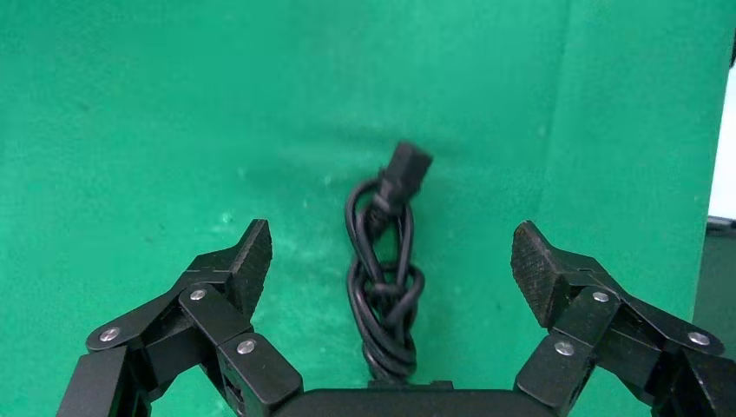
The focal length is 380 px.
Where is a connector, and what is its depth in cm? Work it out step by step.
Pixel: (402, 177)
Endpoints: (382, 210), (419, 148)
Size in the image = √((419 - 382)² + (210 - 148)²) = 72 px
Real size ≈ 4.1 cm
Depth = focal length · real size / size in the image = 380 · 4.1 / 72 = 21.6 cm
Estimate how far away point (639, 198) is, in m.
0.25
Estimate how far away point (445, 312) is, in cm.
24.6
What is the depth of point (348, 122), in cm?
24.0
